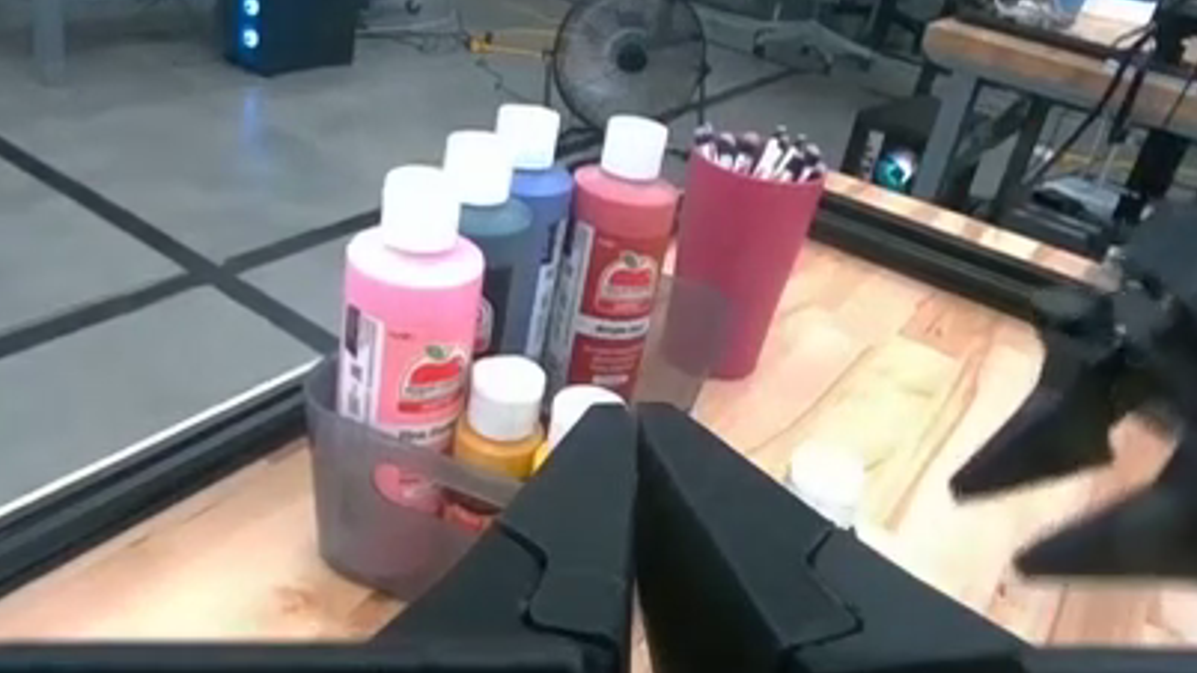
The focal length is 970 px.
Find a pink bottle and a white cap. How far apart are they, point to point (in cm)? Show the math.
Pink bottle: pixel (412, 281), depth ≈ 33.0 cm
White cap: pixel (510, 379), depth ≈ 34.6 cm
Gap in the image plane ≈ 4.8 cm
Depth gap = 34.6 - 33.0 = 1.6 cm
Distance = √(gap in the image plane² + depth gap²) = √(4.8² + 1.6²) = 5.1 cm
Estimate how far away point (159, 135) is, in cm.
294.0
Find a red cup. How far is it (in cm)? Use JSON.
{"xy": [748, 212], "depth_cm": 51.9}
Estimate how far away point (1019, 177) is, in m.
2.806
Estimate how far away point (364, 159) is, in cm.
302.7
